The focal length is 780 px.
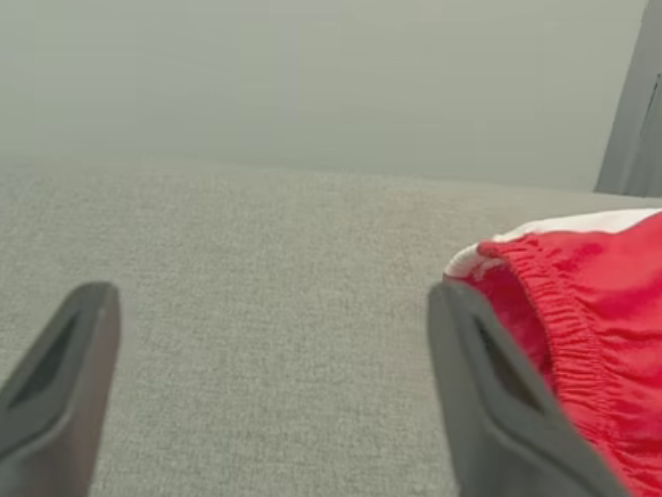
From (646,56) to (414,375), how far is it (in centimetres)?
59.4

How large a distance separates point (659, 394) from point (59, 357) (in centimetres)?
24.6

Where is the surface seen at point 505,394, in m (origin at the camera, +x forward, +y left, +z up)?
(0.089, -0.019, -0.016)

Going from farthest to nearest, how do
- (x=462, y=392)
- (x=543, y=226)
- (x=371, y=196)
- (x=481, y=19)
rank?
(x=481, y=19) > (x=371, y=196) > (x=543, y=226) > (x=462, y=392)

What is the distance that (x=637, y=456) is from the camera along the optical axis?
27.0 cm

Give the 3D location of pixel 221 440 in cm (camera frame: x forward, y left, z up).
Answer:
(28.0, 4.0, -7.0)

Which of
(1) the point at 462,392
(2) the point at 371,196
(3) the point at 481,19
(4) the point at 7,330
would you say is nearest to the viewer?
(1) the point at 462,392

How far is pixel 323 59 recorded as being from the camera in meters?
0.786

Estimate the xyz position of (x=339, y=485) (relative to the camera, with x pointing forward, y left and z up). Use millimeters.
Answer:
(268, -3, -82)

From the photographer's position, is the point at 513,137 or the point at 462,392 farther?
the point at 513,137

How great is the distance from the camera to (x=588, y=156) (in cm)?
84.1

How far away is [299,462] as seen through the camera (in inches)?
10.81

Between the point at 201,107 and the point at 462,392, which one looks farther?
the point at 201,107

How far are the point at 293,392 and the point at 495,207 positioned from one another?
0.740ft

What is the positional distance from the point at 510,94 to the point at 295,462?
61.1 centimetres

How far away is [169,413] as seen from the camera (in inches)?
11.35

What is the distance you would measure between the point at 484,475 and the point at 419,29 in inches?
28.80

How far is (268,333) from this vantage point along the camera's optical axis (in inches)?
13.27

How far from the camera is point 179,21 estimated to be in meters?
0.763

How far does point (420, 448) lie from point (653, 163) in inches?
25.97

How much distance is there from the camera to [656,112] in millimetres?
823

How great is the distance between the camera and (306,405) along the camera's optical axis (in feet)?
0.982

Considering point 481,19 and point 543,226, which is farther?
point 481,19
